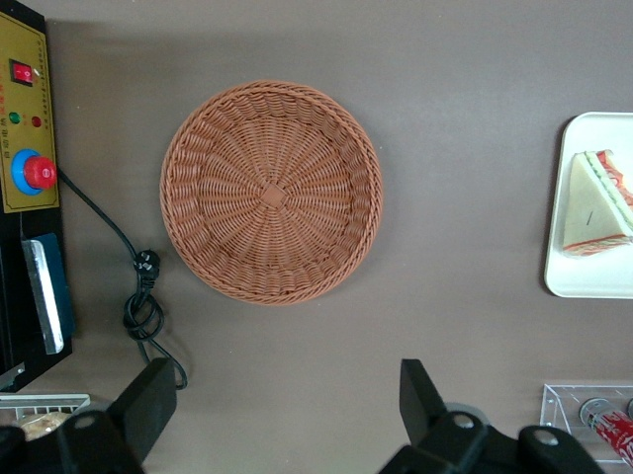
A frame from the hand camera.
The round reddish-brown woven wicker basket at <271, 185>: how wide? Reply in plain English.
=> The round reddish-brown woven wicker basket at <271, 185> has a width of 11.4 inches.
